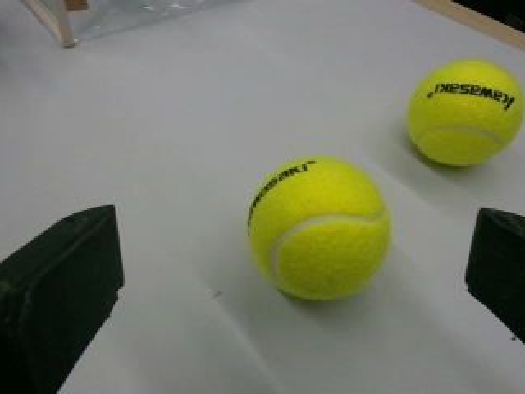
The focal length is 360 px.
the tennis ball near (319, 224) grasp width (millimeters)	60
estimated depth of the tennis ball near (319, 224) (millimeters)	139
